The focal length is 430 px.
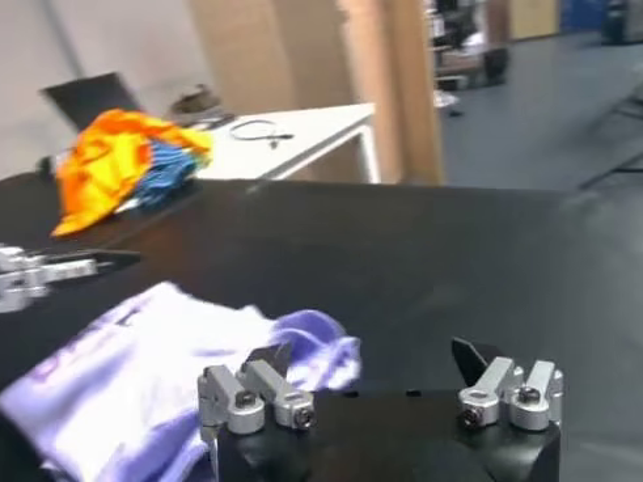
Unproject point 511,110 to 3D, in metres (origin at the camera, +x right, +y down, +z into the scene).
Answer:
(1.694, -1.160, 3.730)

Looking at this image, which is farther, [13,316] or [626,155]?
[626,155]

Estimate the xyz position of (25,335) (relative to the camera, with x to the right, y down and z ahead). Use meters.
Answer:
(-0.367, 0.118, 0.557)

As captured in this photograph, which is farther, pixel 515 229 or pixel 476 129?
pixel 476 129

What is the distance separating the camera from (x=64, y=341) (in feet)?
1.708

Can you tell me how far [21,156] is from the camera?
3.135 meters

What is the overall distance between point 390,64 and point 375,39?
196 mm

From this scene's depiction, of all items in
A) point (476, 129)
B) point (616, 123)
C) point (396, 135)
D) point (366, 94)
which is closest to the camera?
point (366, 94)

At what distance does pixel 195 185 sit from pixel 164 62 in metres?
3.500

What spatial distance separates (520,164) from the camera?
2697 mm

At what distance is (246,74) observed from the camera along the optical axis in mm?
2522

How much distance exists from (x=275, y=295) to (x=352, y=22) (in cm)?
184.8

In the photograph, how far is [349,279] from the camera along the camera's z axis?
0.479 metres

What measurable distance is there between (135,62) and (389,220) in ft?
12.649

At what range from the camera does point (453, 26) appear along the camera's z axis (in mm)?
5776

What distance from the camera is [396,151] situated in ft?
8.124

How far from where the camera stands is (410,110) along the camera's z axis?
2.394 meters

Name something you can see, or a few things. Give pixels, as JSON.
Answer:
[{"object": "shirt", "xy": [165, 360]}]
